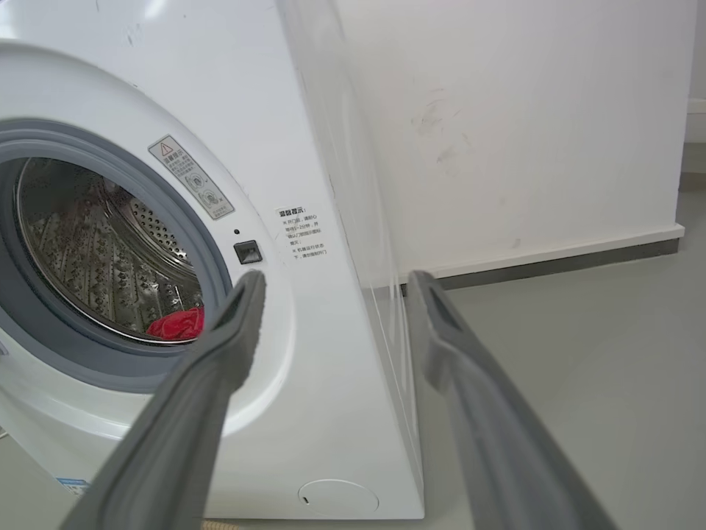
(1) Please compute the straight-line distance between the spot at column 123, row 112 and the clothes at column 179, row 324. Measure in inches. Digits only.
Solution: 15
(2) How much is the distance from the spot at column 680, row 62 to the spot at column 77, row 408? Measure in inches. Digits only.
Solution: 50
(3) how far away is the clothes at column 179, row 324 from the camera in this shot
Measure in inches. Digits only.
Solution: 23
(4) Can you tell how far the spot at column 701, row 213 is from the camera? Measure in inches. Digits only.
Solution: 41
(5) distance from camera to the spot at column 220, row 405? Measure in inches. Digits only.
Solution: 3
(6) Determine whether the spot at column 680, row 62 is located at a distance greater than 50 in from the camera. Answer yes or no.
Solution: no
